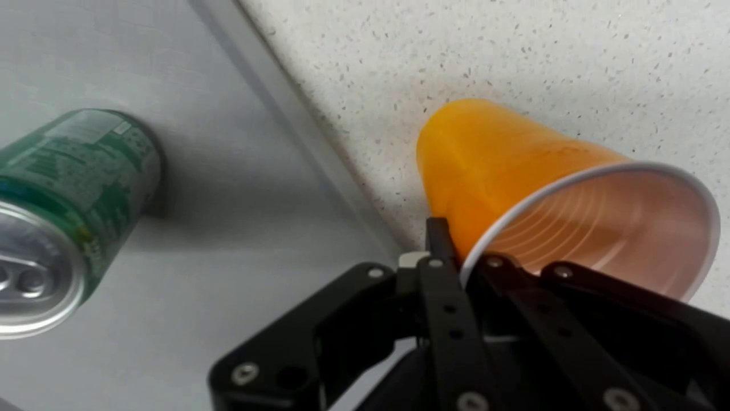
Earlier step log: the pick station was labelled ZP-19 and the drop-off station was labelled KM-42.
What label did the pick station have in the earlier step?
ZP-19
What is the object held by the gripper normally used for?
Holding drinks
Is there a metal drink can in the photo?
Yes, on the left
How far is the point at (144, 188) from me, looking through this camera?
~201 mm
How far from the point at (332, 260) is the orange cup @ (479, 154)?
~141 mm
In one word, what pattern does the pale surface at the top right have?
Speckled
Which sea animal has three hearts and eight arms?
The octopus has three hearts and eight arms.
From the camera's viewpoint, is the orange cup @ (479, 154) closer in than the point at (332, 260)? Return a boolean.
true
